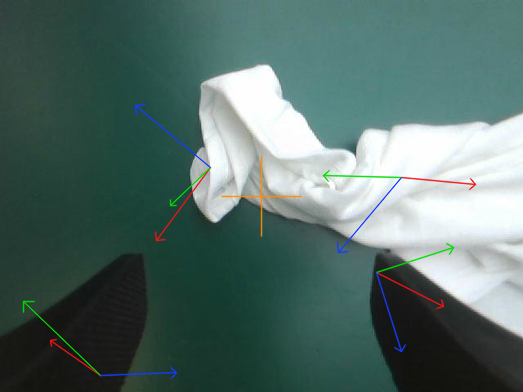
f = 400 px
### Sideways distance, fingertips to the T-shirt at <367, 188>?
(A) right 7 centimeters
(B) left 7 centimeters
(A) right 7 centimeters

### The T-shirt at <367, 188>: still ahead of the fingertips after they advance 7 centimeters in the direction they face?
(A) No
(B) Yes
(B) Yes

